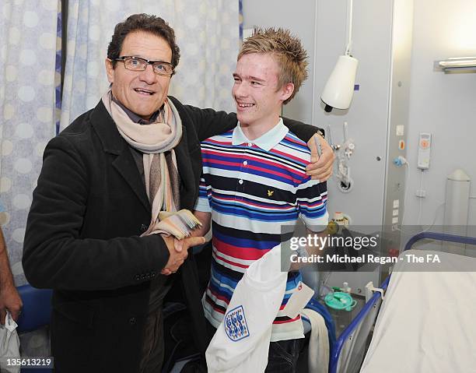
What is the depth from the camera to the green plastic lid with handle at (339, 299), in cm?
282.2
